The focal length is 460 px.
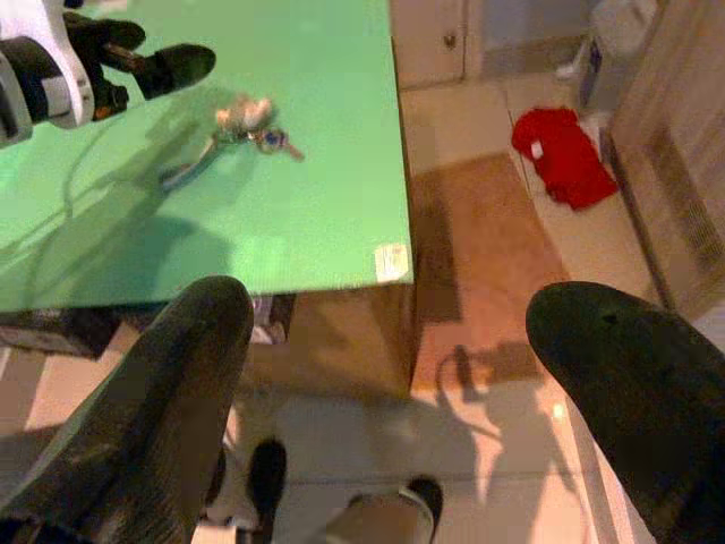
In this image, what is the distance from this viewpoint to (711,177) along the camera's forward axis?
1.982 feet

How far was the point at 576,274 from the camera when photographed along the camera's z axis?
2.793 ft

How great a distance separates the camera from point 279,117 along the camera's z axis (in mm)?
424

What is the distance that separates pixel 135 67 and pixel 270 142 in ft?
0.44

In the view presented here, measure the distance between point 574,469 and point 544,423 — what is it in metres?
0.08

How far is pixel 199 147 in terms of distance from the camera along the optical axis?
420mm

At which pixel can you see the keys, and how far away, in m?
(248, 126), 0.407 m

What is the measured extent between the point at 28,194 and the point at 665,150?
0.84 metres

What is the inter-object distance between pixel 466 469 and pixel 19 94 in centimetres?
73.0

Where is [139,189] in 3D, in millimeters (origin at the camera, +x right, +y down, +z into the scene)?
(-198, -70, 404)

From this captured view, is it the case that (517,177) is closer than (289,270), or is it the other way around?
(289,270)

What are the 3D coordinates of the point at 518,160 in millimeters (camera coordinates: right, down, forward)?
(334, -231, 971)

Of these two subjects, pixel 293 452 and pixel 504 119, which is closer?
pixel 293 452

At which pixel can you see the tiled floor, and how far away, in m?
[527, 442], 0.731 m

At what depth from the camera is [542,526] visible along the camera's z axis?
0.68 metres

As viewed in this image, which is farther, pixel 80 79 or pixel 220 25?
pixel 220 25

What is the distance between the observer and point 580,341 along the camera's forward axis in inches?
3.29

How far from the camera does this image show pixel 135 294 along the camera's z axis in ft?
1.15

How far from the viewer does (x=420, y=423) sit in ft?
2.53
